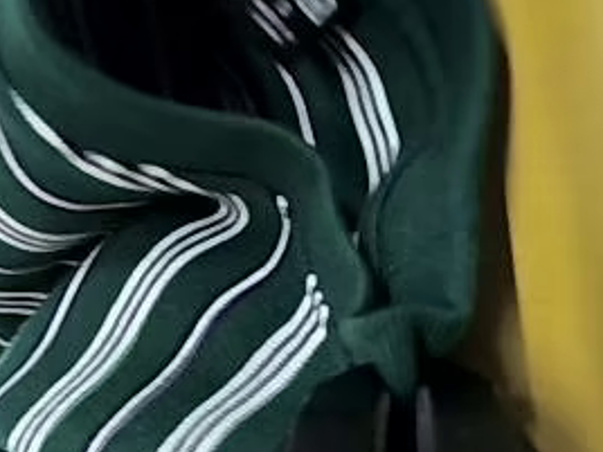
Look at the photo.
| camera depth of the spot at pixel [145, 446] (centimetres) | 13 |
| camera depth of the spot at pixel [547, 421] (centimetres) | 9 |
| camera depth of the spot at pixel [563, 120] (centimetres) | 10 |
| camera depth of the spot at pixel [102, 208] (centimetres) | 14 |
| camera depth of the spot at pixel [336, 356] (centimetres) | 10 |
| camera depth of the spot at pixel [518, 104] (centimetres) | 10 |
